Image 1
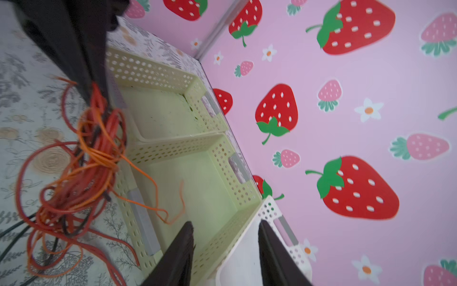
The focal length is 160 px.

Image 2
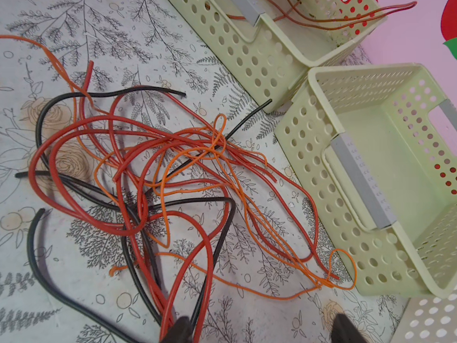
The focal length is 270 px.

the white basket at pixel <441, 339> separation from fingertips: 20.6 centimetres
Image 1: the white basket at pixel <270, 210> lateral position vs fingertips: 13.6 centimetres to the right
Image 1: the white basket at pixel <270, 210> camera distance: 47.1 centimetres
